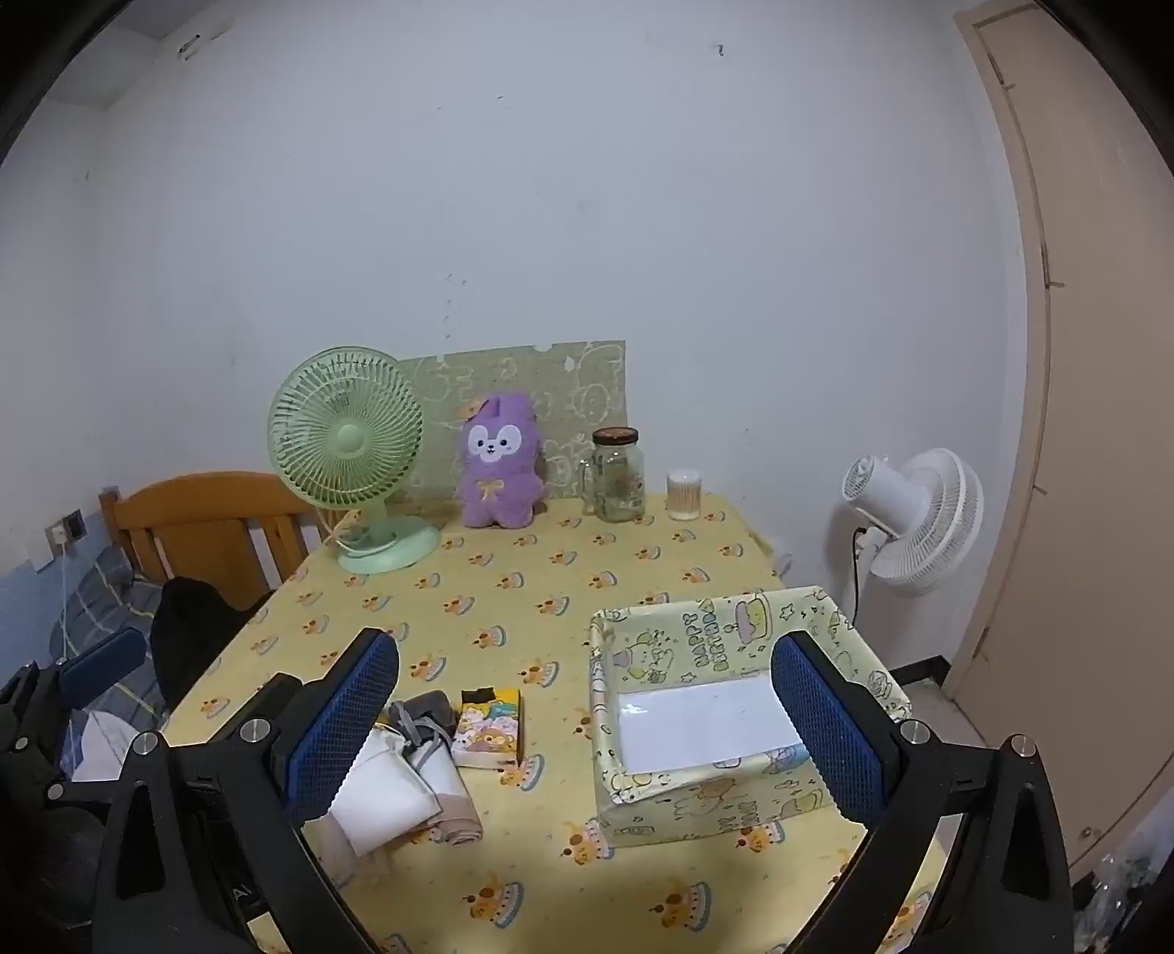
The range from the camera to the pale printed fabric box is 302 millimetres.
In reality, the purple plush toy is 119 millimetres wide.
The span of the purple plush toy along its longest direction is 221 millimetres.
